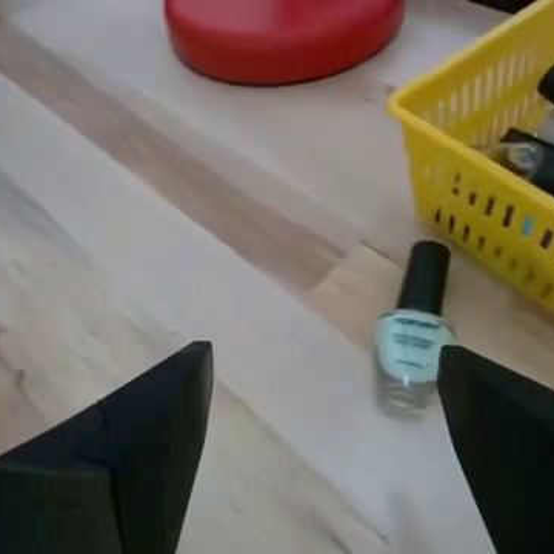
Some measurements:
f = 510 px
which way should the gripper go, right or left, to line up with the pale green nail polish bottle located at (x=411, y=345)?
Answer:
Right
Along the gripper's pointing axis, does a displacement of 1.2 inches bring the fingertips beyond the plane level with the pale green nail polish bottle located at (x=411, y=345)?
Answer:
No
